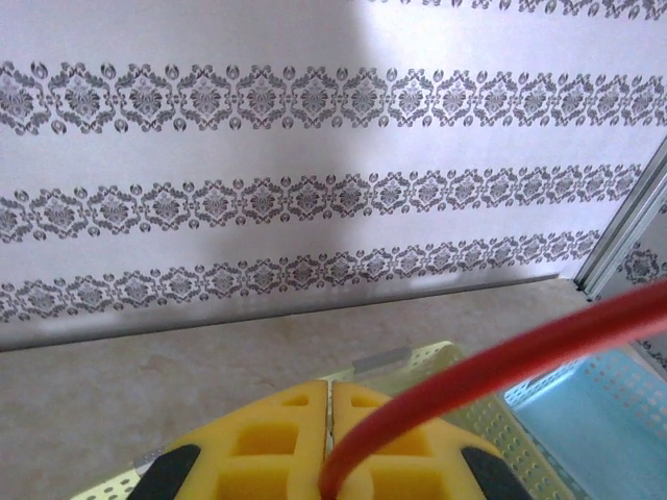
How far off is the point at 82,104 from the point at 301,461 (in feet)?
1.508

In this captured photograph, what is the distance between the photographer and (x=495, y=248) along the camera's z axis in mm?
704

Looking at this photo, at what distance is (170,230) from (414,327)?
0.395 metres

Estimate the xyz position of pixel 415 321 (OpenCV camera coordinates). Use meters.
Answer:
(0.144, 0.111, 0.668)

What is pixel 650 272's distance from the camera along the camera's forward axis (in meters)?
0.701

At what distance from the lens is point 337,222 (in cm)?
58.5

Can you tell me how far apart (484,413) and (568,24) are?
18.63 inches

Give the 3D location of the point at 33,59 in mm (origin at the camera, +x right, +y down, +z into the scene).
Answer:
(-270, -179, 374)

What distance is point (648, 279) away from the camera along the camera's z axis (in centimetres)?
70.6

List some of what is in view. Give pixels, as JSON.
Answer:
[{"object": "red strand", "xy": [500, 365]}]

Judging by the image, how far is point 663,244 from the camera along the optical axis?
0.677 meters

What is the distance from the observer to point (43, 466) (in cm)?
45.4

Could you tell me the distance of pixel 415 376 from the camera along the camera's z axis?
0.555m

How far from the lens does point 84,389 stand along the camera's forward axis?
52.8cm

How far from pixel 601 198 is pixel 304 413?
77.8 centimetres

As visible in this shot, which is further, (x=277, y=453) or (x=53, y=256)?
(x=53, y=256)

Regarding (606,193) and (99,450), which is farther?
(606,193)

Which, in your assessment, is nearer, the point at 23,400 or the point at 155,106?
the point at 155,106
